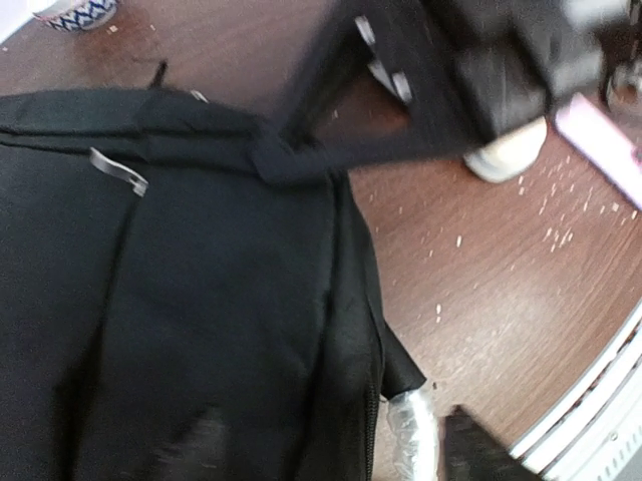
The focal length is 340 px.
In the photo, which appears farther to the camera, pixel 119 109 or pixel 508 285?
pixel 508 285

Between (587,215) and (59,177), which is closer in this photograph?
(59,177)

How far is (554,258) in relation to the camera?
0.756 ft

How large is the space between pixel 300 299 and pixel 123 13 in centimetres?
37.2

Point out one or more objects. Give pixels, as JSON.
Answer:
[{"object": "handle", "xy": [411, 441]}]

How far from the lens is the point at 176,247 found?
0.172 meters

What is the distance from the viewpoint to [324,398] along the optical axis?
0.148 meters

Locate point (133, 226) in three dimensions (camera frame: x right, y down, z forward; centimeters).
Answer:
(-11.4, -1.4, 17.4)

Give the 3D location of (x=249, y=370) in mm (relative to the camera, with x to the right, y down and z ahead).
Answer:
(-39, 59, 156)

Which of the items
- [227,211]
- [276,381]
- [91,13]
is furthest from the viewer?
[91,13]

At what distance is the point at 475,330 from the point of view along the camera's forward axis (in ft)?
0.711

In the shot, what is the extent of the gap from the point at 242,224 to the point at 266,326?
5.4 centimetres

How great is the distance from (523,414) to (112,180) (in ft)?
1.077

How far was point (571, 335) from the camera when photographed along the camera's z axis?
219 mm

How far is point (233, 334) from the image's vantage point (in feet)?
0.528

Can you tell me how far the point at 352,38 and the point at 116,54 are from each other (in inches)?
11.71

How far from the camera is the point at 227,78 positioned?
0.811 ft

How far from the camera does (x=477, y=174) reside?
9.45 inches
